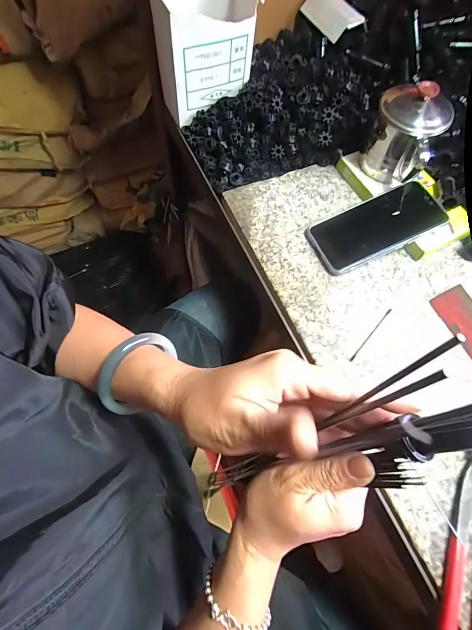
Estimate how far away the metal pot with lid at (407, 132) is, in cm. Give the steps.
Opposite edges: (434, 81), (371, 178)
Actual size ~ 14.1 cm
Size in the image = sqrt((434 - 371)**2 + (178 - 81)**2) = 116 px
Focal length ~ 320 px
Distance from the camera = focal length * actual size / size in the image = 320 * 14.1 / 116 = 38.9 cm
